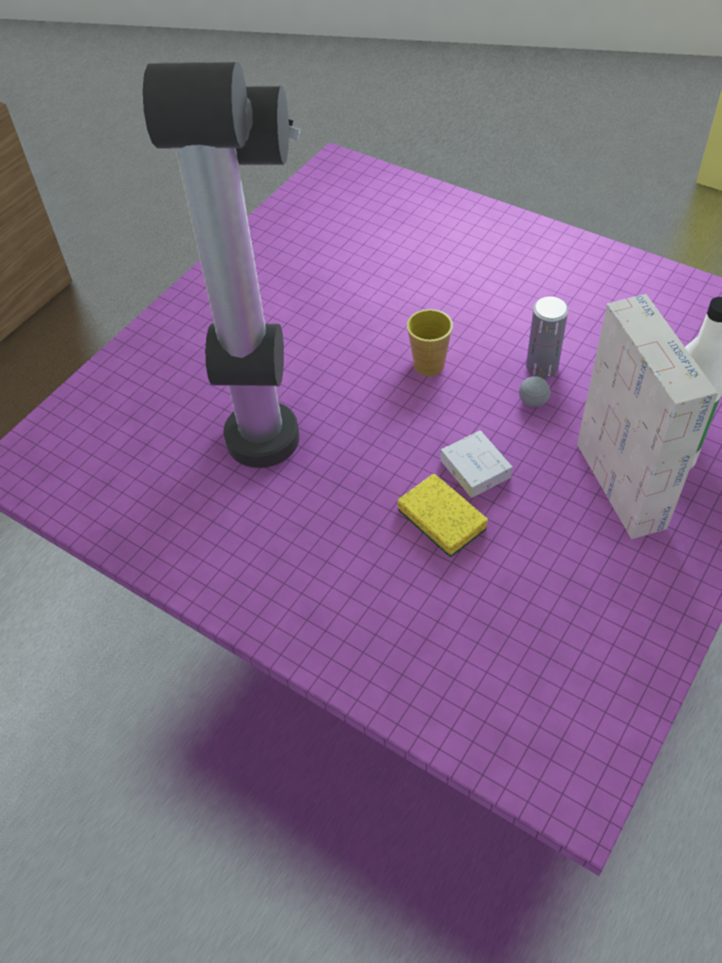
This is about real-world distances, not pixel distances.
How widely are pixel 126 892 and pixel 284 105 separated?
134.9 cm

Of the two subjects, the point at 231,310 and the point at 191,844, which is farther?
the point at 191,844

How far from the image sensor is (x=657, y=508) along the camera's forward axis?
1.295m

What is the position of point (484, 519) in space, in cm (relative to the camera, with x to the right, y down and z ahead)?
(17.6, 5.4, 134.5)

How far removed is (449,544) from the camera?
1.323 meters

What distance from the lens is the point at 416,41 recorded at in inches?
133.91

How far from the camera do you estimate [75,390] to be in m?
1.570

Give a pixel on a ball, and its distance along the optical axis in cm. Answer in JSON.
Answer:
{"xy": [534, 391], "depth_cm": 146.4}

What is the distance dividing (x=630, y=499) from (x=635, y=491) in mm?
25

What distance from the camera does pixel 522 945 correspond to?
160.6cm

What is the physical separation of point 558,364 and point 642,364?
0.362 m

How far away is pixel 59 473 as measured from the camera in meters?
1.465

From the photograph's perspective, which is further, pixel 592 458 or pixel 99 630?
pixel 99 630

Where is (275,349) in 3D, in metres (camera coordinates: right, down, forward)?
(-0.117, -0.182, 1.302)

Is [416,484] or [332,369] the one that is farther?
[332,369]

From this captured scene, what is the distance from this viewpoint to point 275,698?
189.9 centimetres

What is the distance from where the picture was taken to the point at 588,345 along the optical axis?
62.10 inches

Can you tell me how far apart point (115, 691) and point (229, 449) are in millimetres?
738
